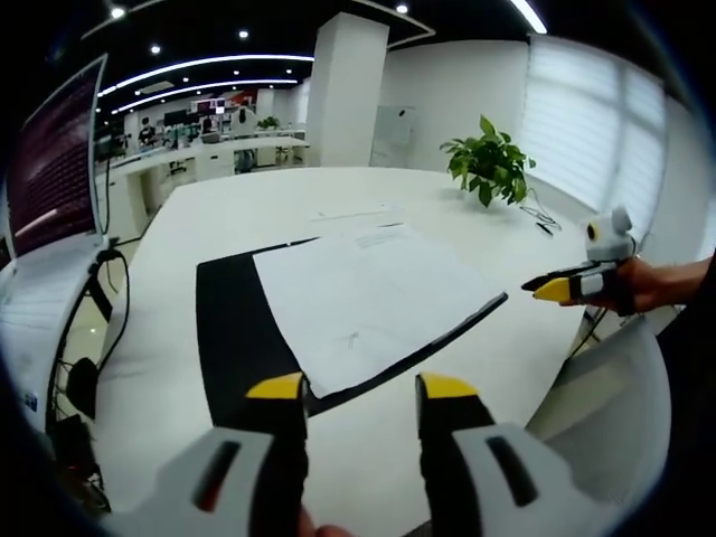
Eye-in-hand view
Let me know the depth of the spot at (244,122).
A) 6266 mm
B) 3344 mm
B
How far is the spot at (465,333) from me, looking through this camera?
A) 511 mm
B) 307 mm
B
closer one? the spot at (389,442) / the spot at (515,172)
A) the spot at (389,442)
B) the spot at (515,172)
A
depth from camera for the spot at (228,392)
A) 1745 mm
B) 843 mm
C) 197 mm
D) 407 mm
C
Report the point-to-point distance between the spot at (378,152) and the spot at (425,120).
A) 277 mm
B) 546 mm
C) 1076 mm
C
